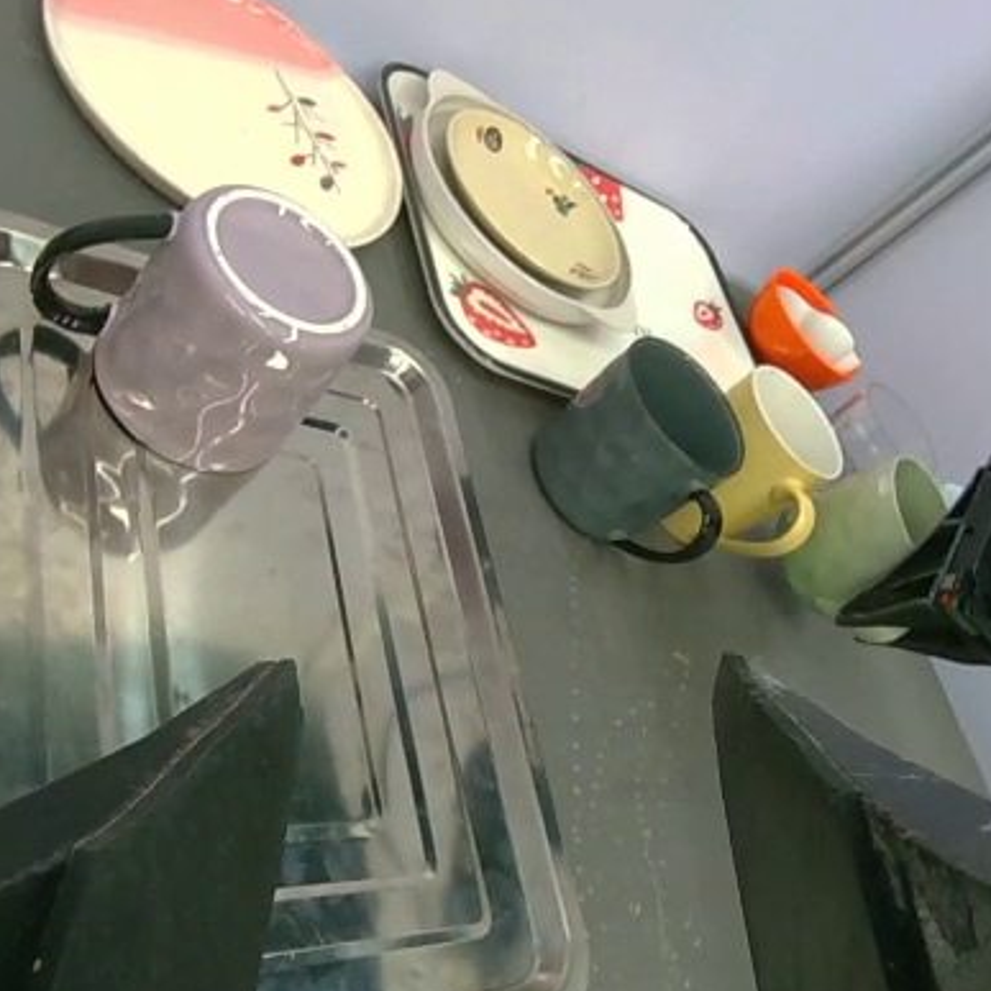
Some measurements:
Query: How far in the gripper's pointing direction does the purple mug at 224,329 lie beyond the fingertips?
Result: The approach depth from the fingertips to the purple mug at 224,329 is about 8.4 inches.
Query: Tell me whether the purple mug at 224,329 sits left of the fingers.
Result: yes
